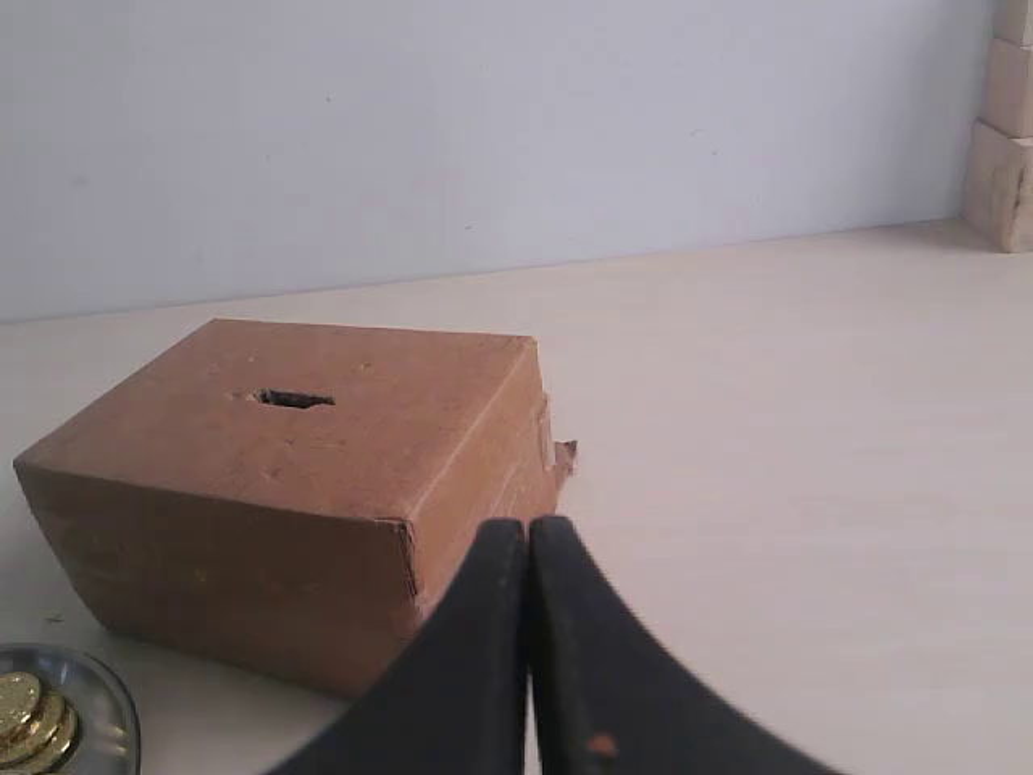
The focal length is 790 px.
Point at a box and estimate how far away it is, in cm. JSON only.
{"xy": [292, 486], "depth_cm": 30.4}
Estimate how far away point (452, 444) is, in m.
0.312
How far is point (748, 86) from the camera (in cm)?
61.8
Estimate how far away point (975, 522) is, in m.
0.380
